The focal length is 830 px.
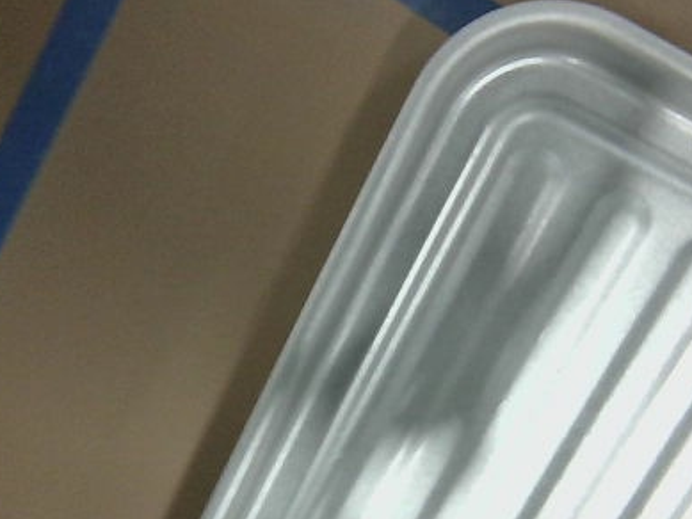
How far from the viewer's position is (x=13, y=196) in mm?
181

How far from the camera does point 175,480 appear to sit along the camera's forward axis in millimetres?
188

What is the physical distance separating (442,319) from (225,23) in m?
0.074

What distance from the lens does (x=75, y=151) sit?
17.9 centimetres

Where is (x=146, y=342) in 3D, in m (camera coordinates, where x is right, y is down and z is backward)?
(-0.043, 0.018, -0.183)

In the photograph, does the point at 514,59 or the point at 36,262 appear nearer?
the point at 514,59

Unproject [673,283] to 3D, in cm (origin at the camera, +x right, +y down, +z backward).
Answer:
(6.8, 0.5, -16.8)

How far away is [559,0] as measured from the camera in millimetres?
151

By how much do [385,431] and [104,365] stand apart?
0.064 metres

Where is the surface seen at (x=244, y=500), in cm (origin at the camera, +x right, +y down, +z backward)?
(-2.3, 5.4, -18.4)

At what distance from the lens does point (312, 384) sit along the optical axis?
0.179 metres

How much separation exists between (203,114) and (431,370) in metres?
0.071

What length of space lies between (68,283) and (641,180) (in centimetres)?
12.2

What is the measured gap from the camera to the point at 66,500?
0.191 metres

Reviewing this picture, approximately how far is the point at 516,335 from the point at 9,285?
0.110m

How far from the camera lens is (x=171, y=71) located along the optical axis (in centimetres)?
17.4

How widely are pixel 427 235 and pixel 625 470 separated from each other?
6.7 cm

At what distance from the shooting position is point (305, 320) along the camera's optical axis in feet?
0.572

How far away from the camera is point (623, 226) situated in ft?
0.549
